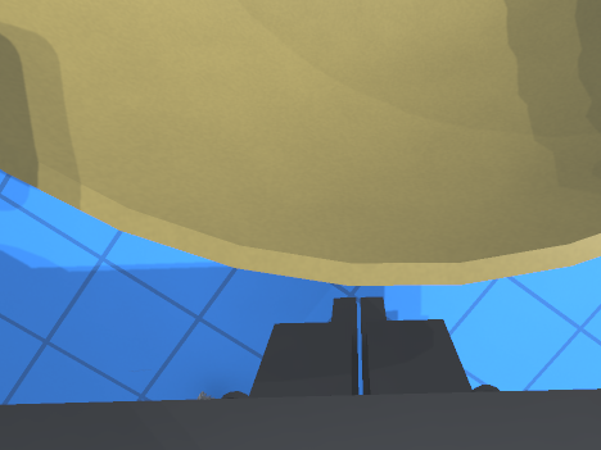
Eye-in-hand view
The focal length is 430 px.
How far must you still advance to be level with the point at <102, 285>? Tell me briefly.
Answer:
Approximately 1.0 centimetres.
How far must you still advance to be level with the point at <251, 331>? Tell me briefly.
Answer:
Approximately 1.2 centimetres.
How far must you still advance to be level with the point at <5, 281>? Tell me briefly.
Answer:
Approximately 0.9 centimetres.
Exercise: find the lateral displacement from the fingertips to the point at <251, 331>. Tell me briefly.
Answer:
Something like 3.1 centimetres to the left.
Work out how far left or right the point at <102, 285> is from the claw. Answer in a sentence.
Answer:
It's 7.1 centimetres to the left.
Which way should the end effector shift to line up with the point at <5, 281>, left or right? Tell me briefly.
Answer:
Left, that's it.
